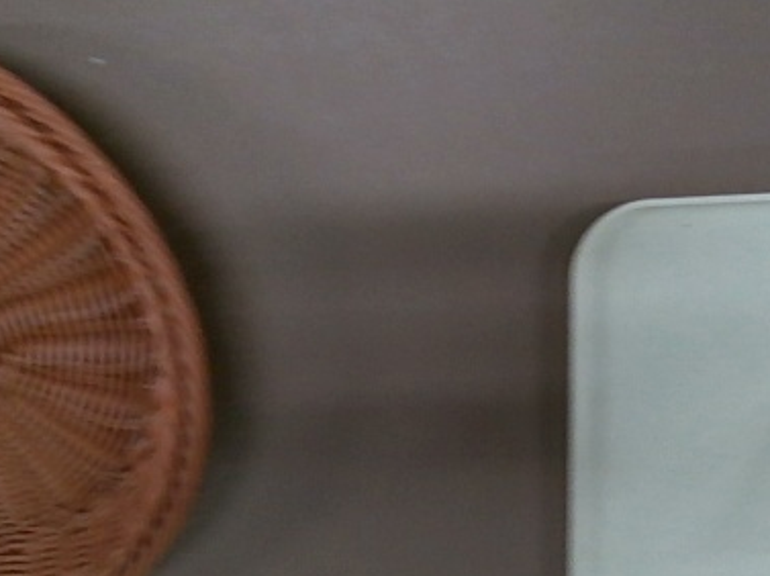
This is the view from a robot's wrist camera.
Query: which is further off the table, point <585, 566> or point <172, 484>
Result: point <172, 484>
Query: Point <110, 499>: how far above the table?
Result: approximately 20mm
